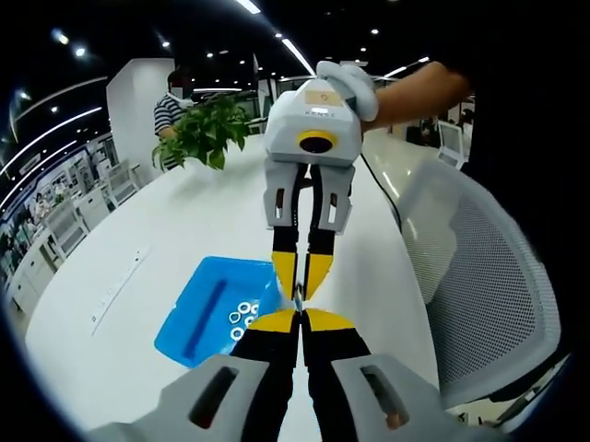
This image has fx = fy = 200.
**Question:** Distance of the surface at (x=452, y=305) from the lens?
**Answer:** 20 cm

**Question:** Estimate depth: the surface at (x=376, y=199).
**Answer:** 49 cm

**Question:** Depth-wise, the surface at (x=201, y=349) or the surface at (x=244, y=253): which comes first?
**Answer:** the surface at (x=201, y=349)

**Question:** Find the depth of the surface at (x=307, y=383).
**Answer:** 16 cm

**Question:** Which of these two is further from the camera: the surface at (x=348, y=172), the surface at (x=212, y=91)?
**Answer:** the surface at (x=212, y=91)

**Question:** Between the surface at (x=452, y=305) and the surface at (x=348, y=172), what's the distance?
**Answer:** 24 cm

